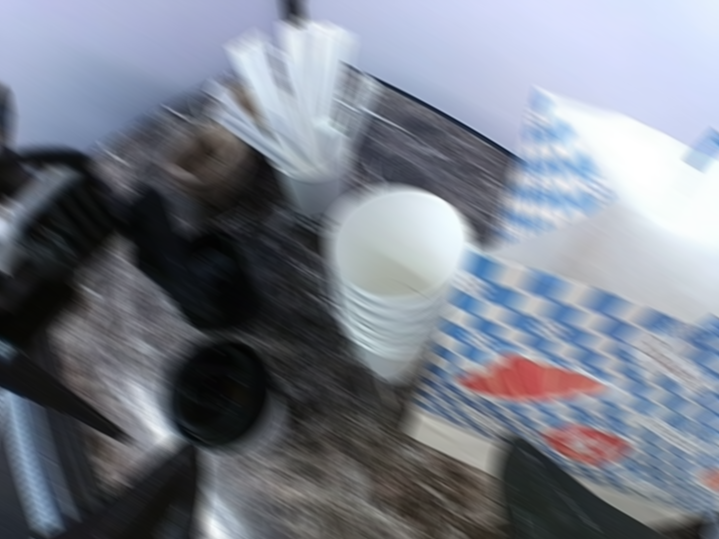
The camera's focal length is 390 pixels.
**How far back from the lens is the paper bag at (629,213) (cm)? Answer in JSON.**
{"result_cm": 19.0}

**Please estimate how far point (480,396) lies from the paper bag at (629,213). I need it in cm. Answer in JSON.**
{"result_cm": 14.3}

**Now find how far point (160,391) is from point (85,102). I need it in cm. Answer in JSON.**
{"result_cm": 63.8}

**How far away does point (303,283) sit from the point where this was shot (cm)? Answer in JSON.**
{"result_cm": 44.6}

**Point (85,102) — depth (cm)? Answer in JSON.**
{"result_cm": 62.1}

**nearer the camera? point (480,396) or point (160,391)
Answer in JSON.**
{"result": "point (480,396)"}

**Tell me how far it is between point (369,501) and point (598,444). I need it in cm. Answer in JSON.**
{"result_cm": 21.5}

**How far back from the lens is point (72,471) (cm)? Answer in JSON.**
{"result_cm": 32.2}

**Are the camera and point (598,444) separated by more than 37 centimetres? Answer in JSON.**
{"result": false}

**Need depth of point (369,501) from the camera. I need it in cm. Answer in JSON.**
{"result_cm": 30.8}

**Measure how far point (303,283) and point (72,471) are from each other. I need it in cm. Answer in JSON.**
{"result_cm": 36.4}

